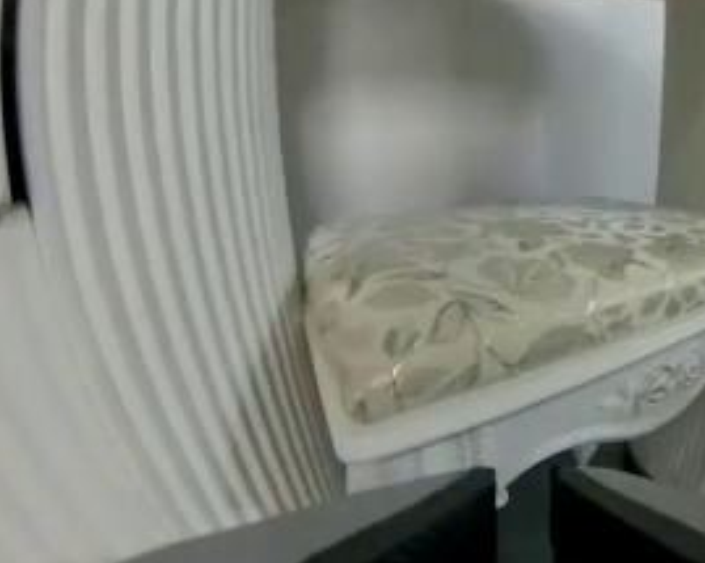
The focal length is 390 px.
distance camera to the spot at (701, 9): 23.8 cm
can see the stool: yes
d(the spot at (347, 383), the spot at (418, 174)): 51.4 cm
